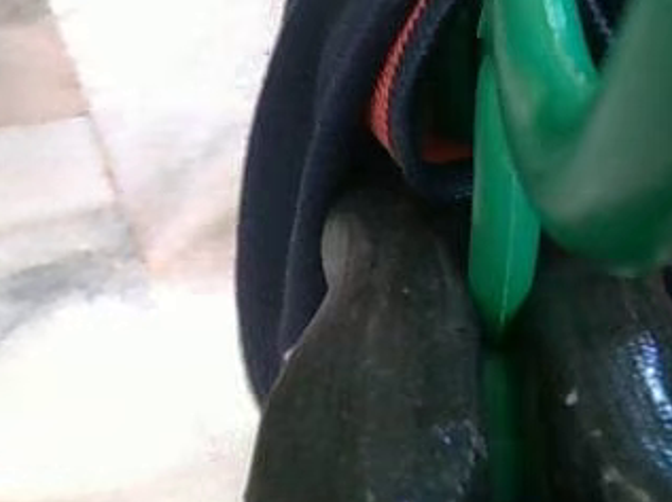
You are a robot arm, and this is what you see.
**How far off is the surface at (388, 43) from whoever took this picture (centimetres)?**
8.1 cm

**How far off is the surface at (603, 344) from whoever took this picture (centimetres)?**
6.7 cm

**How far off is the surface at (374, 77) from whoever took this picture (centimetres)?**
8.3 cm

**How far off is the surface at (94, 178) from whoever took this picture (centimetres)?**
88.6 cm

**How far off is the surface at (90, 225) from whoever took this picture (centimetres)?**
86.7 cm

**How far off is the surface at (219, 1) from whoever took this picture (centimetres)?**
97.1 cm

